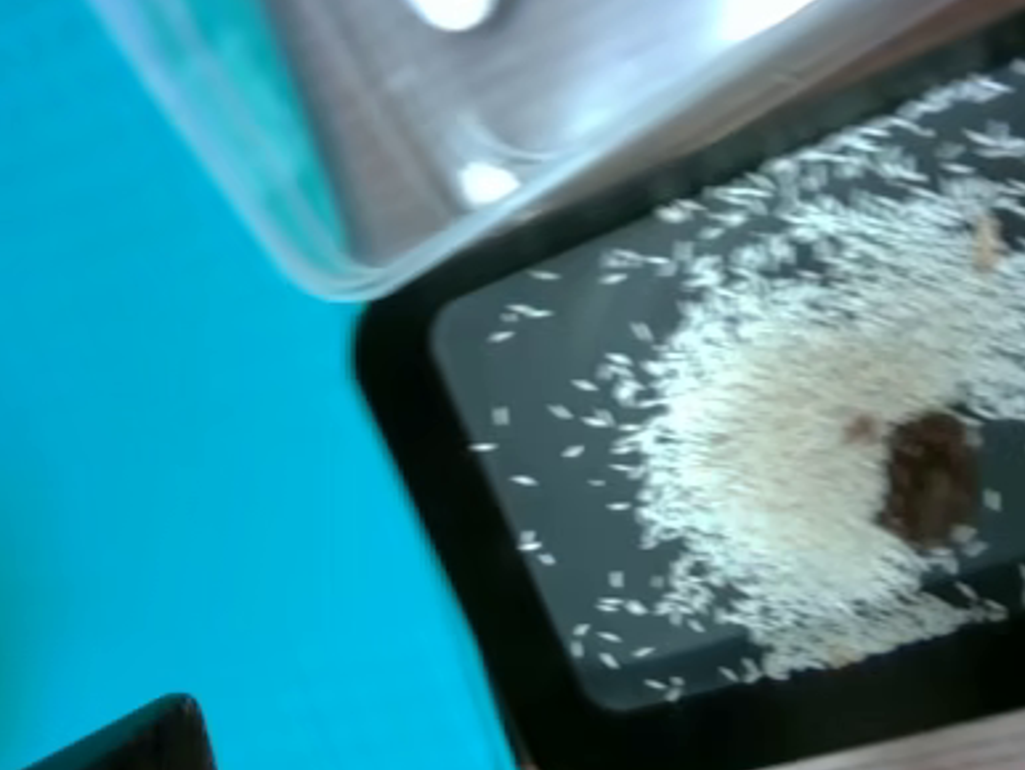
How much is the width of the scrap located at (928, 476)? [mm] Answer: 27 mm wide.
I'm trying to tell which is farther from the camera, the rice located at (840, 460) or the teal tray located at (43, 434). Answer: The teal tray is the farther one.
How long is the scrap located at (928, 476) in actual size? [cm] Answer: I make the scrap located at (928, 476) about 4.4 cm.
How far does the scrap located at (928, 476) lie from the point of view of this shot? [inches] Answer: Close to 10.3 in.
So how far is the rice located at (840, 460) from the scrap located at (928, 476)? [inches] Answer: Just about 1.2 in.
